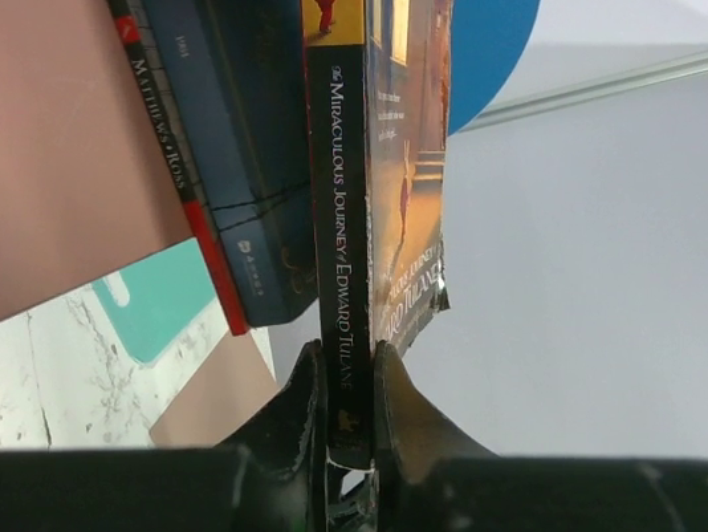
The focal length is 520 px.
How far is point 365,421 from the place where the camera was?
0.130 metres

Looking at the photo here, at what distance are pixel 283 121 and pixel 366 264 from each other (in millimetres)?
91

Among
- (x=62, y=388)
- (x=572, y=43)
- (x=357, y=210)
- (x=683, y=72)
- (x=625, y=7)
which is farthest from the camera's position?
(x=683, y=72)

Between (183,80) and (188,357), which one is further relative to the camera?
(188,357)

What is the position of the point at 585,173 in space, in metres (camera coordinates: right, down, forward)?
(0.410, -0.164, 0.916)

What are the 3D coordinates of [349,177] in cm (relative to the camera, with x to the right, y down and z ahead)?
(-0.1, -2.0, 11.6)

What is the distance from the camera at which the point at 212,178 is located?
0.538 feet

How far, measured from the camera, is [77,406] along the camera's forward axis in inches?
23.02

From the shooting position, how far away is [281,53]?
0.198m

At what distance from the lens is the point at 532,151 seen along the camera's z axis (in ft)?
3.100

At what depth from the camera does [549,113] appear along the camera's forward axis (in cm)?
93.4

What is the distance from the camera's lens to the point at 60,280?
0.380ft

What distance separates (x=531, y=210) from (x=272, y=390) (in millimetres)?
594

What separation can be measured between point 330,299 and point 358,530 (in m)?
0.511

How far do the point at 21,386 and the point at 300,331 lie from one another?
0.599m

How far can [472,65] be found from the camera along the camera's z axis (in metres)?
0.305

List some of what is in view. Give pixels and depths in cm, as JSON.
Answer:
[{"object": "red-spined book", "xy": [174, 151], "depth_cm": 15.9}, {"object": "navy book", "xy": [240, 125], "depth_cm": 16.1}]
